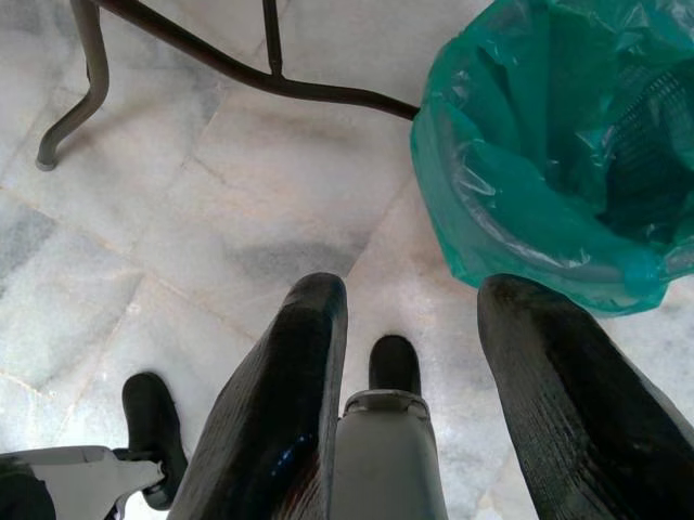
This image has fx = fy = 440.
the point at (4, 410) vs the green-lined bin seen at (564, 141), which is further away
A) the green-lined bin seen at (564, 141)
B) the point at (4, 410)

B

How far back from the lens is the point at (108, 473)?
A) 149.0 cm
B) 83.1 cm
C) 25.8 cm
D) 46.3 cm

D

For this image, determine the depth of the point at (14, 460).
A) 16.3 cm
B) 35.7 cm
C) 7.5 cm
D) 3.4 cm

B

